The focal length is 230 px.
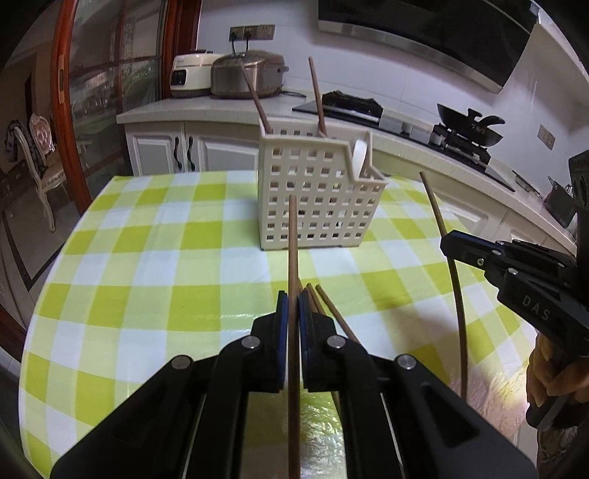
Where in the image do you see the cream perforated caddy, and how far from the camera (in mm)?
(317, 206), 252 mm

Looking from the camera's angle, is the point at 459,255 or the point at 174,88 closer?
the point at 459,255

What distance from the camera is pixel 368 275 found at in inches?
10.97

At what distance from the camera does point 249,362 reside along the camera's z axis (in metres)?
0.067

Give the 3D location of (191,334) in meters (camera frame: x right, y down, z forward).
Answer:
(-0.099, 0.089, 0.192)

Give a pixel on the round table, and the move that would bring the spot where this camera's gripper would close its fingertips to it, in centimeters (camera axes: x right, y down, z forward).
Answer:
(129, 295), offset (-19.0, 2.6, 7.7)

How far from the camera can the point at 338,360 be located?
0.068m

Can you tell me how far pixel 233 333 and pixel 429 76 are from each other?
1.236 meters

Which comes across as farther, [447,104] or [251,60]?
[447,104]

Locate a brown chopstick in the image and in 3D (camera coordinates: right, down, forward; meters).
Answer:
(293, 240), at (0.000, -0.002, 0.157)

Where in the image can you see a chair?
(53, 178)

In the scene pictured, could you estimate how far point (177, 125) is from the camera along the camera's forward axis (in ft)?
2.093

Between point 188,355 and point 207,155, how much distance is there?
2.269 feet

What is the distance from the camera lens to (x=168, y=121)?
0.616 metres

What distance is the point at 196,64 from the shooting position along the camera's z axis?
700 millimetres

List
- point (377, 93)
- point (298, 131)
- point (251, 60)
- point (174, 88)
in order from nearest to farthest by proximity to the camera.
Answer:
point (298, 131)
point (251, 60)
point (174, 88)
point (377, 93)

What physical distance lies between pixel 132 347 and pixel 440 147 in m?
0.846

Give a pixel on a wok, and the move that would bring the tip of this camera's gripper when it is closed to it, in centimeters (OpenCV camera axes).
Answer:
[468,129], offset (60.8, -42.9, 41.3)

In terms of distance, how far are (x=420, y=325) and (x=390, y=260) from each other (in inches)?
4.20

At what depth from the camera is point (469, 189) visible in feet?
1.637

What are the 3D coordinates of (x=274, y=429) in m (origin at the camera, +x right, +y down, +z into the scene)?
(-0.016, 0.152, 0.139)

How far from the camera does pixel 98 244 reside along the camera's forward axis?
252mm
